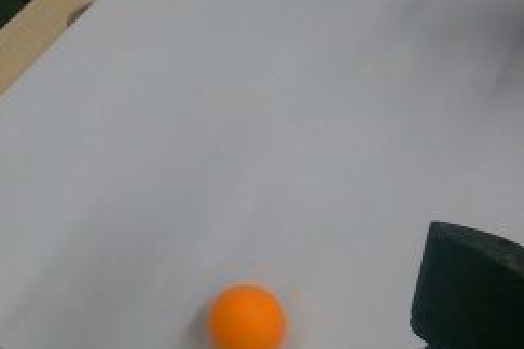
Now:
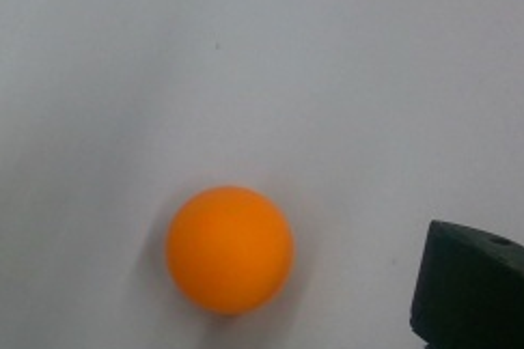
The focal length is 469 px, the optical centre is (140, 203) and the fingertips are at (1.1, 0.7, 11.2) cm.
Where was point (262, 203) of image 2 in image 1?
[267, 294]
